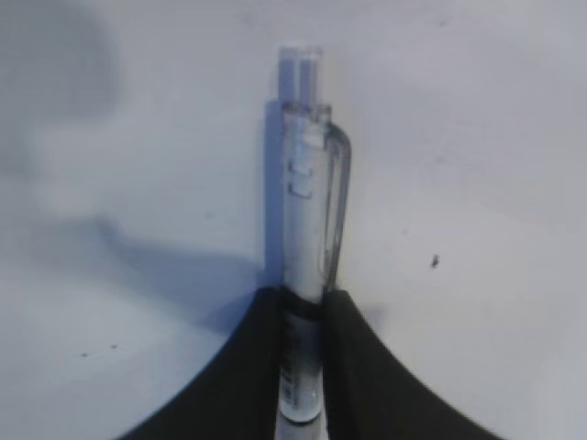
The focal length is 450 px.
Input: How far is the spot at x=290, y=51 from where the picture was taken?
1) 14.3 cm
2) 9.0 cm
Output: 2
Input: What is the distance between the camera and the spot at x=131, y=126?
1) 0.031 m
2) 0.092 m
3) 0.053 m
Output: 2
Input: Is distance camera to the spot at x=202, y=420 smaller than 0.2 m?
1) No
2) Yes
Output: 2
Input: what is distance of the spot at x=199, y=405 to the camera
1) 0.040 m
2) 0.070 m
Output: 2
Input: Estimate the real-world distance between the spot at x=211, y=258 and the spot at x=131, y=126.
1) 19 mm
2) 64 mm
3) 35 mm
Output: 3
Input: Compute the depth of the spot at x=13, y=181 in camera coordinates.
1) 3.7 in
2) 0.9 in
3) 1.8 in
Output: 1
